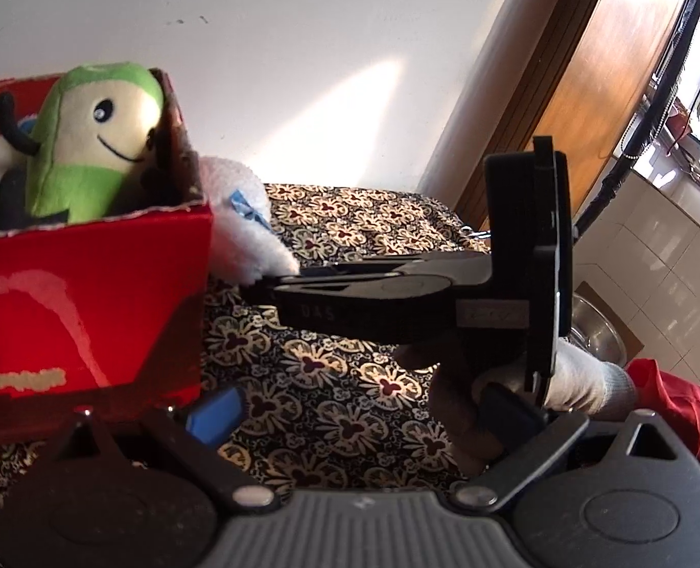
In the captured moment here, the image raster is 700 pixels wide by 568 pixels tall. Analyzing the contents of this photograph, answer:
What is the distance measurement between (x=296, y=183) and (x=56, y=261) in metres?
0.381

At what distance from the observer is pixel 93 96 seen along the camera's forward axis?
0.438 ft

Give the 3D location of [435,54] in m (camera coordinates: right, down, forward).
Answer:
(0.103, -0.287, 0.405)

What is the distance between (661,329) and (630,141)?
131.5cm

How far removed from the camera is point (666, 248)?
4.389 ft

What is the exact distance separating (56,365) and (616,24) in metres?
0.731

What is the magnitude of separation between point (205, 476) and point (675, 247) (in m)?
1.984

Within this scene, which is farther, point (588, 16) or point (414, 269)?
point (588, 16)

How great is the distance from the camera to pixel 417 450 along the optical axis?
8.77 inches

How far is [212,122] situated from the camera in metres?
0.356

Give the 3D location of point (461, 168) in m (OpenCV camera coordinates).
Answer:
(0.174, -0.183, 0.564)

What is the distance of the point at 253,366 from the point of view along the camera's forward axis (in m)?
0.235

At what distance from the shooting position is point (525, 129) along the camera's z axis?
48.7 cm

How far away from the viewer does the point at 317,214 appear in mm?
406

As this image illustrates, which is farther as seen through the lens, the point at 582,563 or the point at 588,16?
the point at 588,16

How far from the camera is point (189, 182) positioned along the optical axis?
12.9cm

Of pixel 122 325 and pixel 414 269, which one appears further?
pixel 414 269

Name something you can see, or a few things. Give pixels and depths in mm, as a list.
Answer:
- green plush (95, 143): 133 mm
